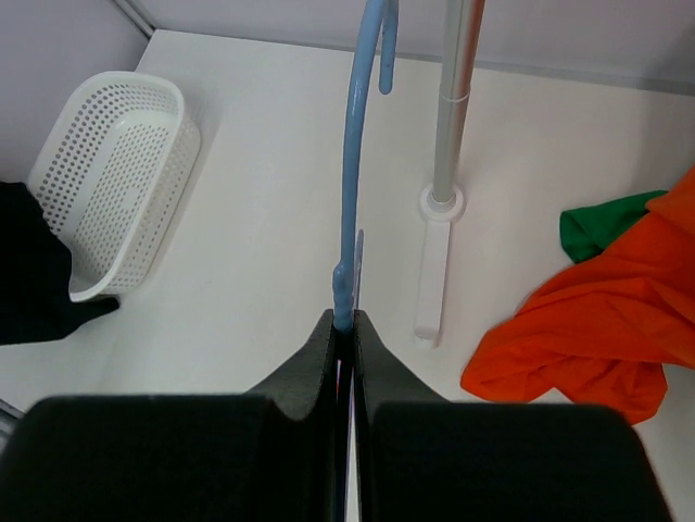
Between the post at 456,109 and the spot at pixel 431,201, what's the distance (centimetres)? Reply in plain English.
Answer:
Best guess: 20.7 centimeters.
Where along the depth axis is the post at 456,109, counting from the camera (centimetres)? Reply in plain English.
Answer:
I'd estimate 33.4 centimeters.
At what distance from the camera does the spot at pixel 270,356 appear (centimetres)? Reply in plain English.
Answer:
The camera is 57.3 centimeters from the spot at pixel 270,356.
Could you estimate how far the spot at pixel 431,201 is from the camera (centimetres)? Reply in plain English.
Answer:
Looks like 53.5 centimeters.
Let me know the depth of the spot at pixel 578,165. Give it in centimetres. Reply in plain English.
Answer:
Maybe 53.5 centimeters.
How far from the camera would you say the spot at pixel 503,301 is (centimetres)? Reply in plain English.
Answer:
Depth: 51.5 centimeters.
